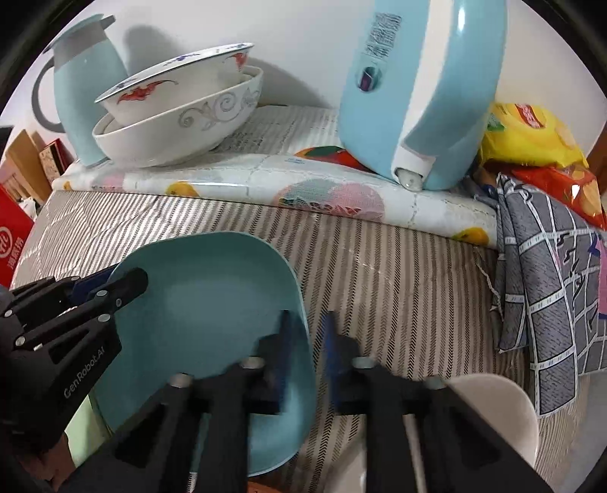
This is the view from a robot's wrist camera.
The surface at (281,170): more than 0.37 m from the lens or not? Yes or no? No
